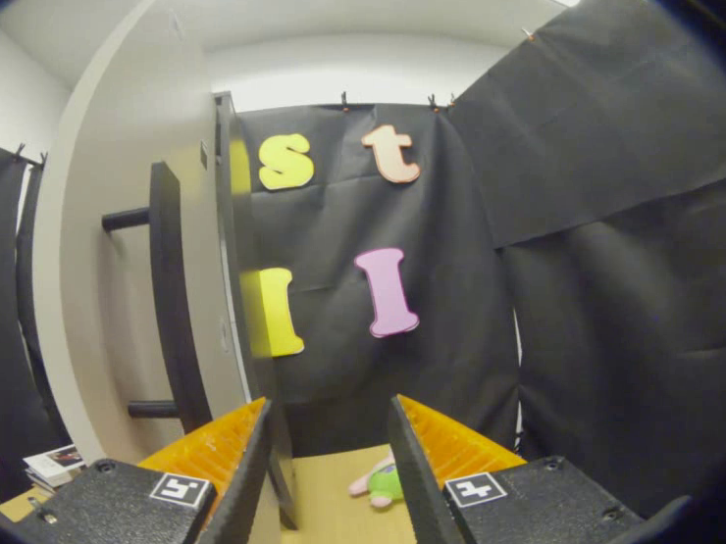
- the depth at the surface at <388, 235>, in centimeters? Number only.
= 109.0
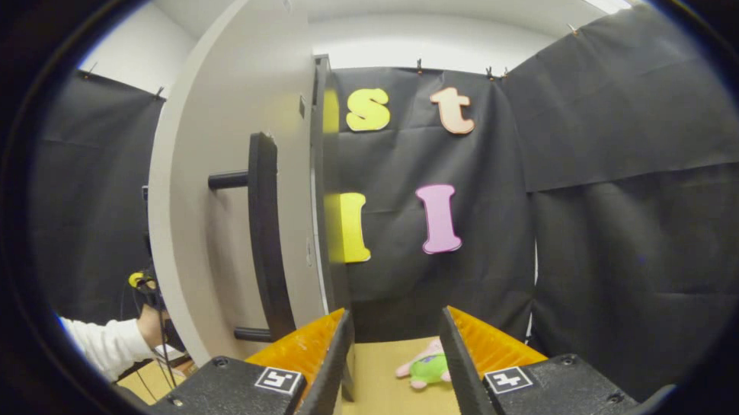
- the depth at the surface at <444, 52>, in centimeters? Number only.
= 111.3
